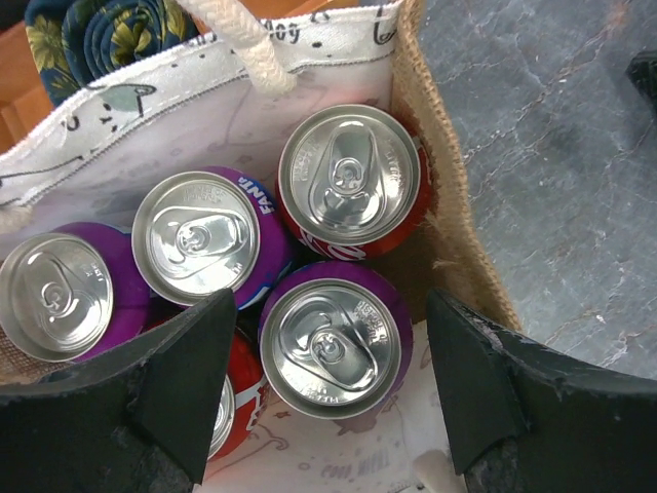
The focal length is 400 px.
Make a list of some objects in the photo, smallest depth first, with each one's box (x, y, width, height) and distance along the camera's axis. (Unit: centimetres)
- fabric storage basket: [0, 0, 519, 493], 14.9 cm
- purple soda can: [260, 261, 153, 159], 15.1 cm
- red soda can: [276, 105, 156, 156], 15.1 cm
- purple soda can: [132, 167, 162, 142], 16.0 cm
- red soda can: [208, 328, 62, 133], 16.3 cm
- purple soda can: [0, 222, 150, 141], 16.5 cm
- rolled blue floral cloth: [25, 0, 173, 106], 23.8 cm

